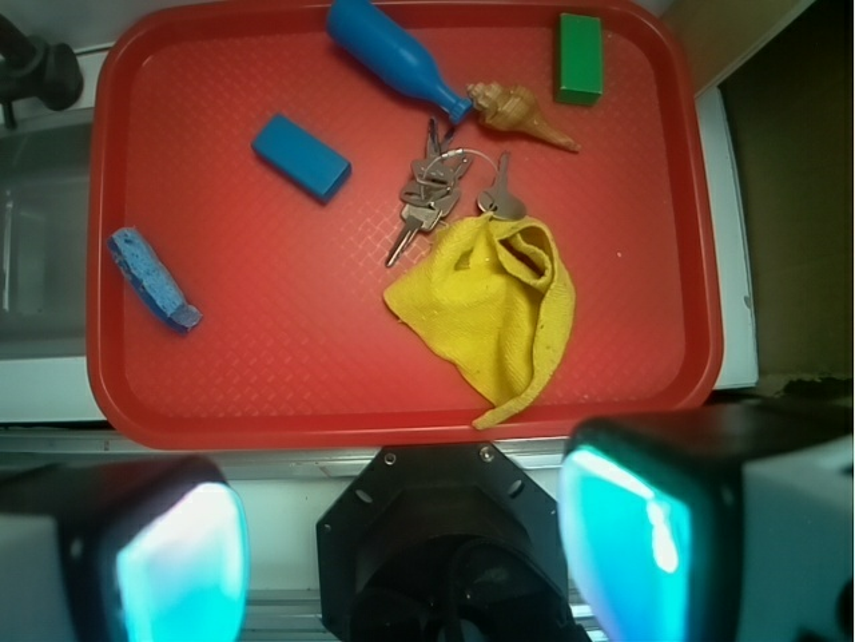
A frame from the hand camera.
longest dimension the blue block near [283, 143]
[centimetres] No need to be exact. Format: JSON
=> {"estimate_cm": 6}
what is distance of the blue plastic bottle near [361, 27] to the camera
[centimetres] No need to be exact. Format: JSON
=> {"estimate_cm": 28}
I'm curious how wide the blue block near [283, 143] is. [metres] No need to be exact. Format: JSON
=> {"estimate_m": 0.03}
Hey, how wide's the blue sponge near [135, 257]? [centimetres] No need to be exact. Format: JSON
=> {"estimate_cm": 2}
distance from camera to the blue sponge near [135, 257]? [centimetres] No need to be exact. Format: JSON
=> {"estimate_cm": 27}
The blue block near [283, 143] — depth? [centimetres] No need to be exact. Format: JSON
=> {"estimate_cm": 28}
